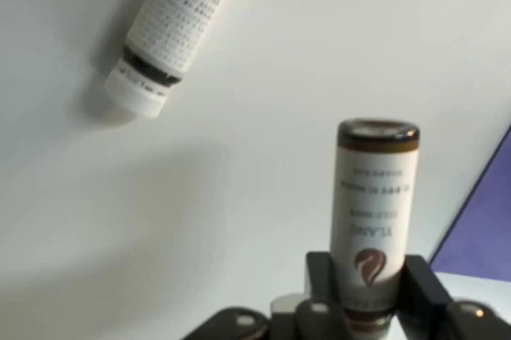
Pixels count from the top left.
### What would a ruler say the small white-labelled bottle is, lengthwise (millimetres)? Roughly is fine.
65 mm

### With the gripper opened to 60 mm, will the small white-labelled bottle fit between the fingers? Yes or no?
yes

